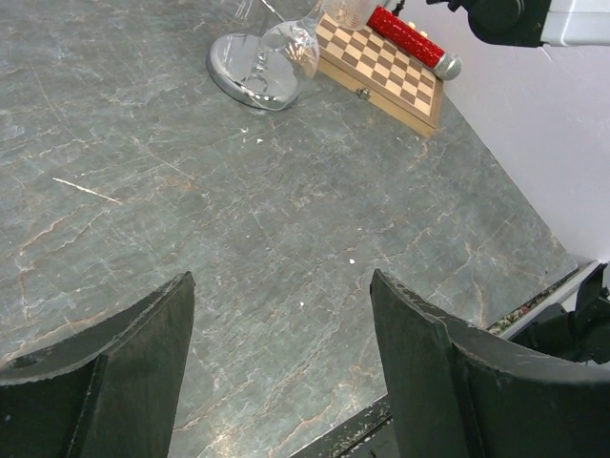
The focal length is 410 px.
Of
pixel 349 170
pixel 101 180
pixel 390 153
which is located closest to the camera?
pixel 101 180

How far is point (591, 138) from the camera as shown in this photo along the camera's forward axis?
2.432 feet

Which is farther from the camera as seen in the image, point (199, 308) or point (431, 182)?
point (431, 182)

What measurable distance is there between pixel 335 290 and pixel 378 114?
0.37 m

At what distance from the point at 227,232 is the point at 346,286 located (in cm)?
15.4

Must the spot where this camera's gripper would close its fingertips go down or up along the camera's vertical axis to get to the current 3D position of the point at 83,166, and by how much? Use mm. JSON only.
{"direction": "up", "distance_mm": 84}

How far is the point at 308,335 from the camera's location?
17.21 inches

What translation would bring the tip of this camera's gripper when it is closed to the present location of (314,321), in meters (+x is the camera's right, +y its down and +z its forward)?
(0.017, 0.081, 0.300)

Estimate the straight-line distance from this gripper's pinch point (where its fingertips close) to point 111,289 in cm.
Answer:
28.2

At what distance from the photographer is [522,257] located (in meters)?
0.69

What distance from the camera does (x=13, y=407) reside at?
49mm

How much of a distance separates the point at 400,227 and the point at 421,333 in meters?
0.51

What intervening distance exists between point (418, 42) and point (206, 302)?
671 millimetres

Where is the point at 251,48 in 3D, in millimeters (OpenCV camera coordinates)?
(-79, -263, 598)

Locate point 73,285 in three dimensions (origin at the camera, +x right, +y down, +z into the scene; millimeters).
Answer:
(-206, 51, 358)

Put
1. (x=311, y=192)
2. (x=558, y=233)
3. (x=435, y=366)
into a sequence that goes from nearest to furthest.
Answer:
(x=435, y=366), (x=311, y=192), (x=558, y=233)

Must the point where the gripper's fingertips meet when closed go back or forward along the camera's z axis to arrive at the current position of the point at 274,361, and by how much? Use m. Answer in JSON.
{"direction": "forward", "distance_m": 0.256}

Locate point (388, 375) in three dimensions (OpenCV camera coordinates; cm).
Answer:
(2.6, 4.5, 12.9)

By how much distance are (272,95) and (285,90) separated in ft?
0.08

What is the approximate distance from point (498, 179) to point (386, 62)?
0.992 ft

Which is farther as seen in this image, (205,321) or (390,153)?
(390,153)

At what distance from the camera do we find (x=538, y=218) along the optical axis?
0.78 m

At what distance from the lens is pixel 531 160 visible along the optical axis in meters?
0.82

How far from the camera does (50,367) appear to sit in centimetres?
6.7

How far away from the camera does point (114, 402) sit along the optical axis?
78 mm

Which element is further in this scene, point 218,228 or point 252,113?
point 252,113

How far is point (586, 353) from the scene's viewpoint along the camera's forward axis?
19.86 inches
